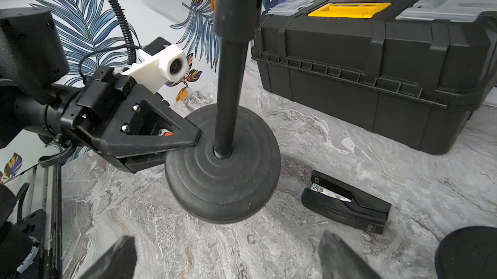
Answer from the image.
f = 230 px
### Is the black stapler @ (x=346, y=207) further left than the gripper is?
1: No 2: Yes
1

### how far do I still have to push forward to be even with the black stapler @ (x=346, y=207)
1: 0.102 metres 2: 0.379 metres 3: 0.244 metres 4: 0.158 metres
4

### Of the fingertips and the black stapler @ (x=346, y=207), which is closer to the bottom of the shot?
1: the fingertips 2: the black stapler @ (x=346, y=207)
1

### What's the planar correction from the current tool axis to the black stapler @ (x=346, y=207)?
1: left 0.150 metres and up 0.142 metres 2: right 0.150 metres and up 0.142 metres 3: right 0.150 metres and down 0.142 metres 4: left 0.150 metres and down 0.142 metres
3

